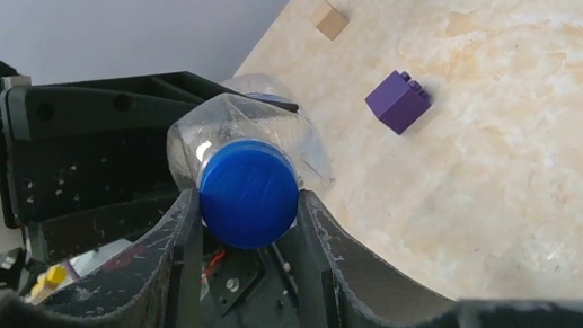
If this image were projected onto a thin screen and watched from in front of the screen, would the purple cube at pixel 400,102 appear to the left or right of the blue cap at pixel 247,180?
Right

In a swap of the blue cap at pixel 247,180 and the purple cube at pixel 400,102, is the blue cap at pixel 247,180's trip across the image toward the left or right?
Right

